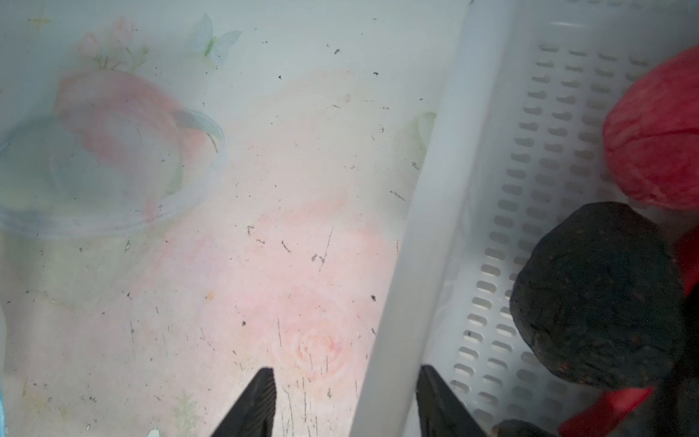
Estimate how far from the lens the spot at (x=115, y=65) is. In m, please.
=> 0.240 metres.
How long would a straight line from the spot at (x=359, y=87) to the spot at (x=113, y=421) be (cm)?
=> 30.0 centimetres.
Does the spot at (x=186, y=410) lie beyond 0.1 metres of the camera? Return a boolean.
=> True
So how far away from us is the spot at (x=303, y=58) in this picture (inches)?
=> 8.3 inches.
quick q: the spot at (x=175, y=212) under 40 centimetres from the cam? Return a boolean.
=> True
